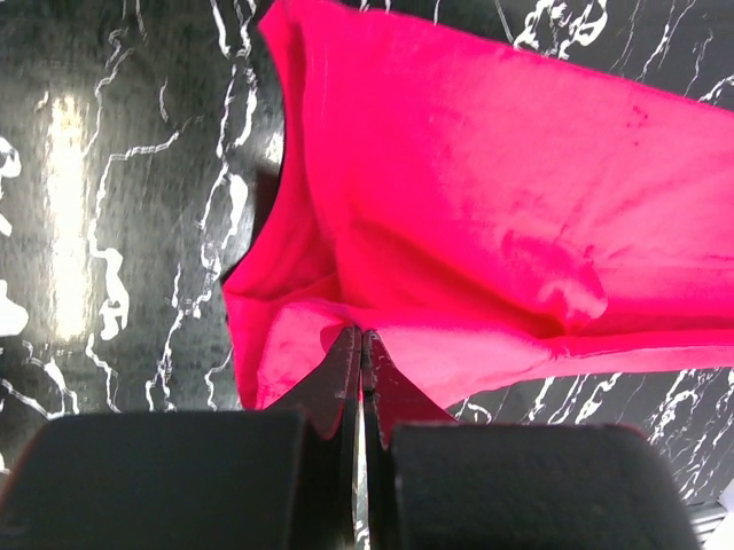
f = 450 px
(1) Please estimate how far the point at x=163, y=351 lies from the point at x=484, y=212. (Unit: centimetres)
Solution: 21.2 centimetres.
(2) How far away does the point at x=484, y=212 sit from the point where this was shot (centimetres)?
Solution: 28.3 centimetres.
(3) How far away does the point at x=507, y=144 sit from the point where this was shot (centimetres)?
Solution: 26.8 centimetres.
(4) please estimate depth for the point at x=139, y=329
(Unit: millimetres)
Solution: 248 millimetres.
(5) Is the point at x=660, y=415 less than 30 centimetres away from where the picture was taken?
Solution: No.
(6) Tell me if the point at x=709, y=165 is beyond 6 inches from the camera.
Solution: Yes.
